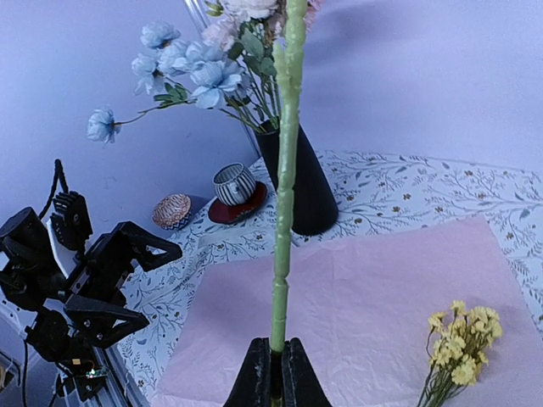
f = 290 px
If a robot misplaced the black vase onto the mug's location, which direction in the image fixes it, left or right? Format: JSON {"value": "right"}
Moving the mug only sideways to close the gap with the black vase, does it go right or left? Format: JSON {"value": "right"}
